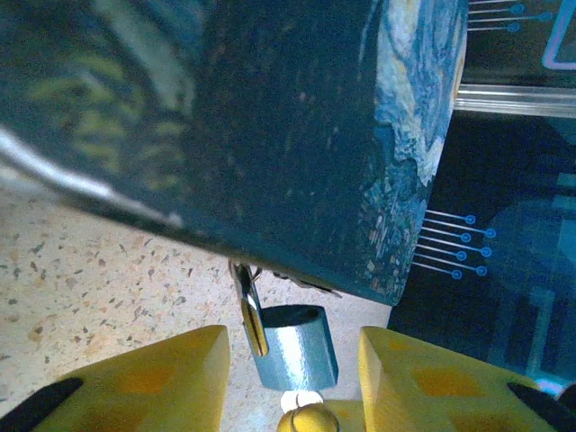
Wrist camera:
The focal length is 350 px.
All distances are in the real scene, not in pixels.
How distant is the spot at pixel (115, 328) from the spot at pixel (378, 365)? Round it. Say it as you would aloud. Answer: three inches
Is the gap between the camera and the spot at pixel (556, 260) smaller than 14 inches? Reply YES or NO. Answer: NO
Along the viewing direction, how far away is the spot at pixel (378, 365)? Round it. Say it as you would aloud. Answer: three inches
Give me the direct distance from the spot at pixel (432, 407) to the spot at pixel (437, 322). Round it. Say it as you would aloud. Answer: twenty-seven inches
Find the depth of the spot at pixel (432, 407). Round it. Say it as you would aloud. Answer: two inches
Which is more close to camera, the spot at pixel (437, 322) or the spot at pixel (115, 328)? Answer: the spot at pixel (115, 328)
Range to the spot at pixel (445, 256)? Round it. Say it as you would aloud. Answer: twenty-seven inches
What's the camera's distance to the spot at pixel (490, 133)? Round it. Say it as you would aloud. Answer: twenty-eight inches
